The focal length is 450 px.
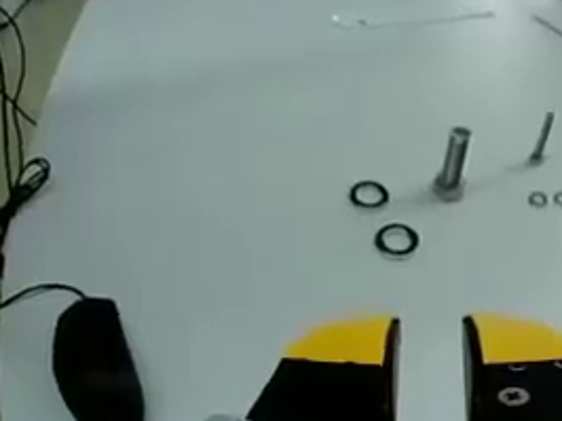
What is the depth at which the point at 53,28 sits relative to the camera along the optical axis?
8.640 feet

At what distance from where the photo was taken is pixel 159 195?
413 mm

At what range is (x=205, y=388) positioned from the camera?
28.9cm

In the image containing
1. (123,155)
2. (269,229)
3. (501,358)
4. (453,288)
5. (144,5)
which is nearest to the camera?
(501,358)

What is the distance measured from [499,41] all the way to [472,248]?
1.382 feet

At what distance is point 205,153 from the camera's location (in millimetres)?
451

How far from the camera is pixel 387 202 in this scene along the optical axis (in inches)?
15.25

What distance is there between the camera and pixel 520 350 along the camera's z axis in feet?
0.28

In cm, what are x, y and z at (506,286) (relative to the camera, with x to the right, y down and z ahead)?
(16.9, 6.5, 31.4)

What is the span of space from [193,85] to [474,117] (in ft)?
1.13

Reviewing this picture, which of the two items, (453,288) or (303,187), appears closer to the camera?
(453,288)

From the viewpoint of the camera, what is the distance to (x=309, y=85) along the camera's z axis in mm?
526

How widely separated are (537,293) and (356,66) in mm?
371

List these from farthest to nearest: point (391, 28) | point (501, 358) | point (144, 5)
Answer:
point (144, 5) > point (391, 28) > point (501, 358)

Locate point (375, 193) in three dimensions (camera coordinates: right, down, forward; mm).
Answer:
(84, -15, 396)

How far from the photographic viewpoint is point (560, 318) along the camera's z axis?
28.5cm

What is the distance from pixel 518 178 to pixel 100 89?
51.7 cm

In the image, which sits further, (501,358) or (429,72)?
(429,72)

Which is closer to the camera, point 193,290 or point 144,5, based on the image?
point 193,290

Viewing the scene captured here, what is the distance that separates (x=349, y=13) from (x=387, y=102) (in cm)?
26.3

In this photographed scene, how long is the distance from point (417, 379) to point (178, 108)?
38.4 cm

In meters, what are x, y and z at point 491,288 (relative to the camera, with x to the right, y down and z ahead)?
(0.156, 0.065, 0.315)

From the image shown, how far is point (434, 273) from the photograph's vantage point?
33.1 cm
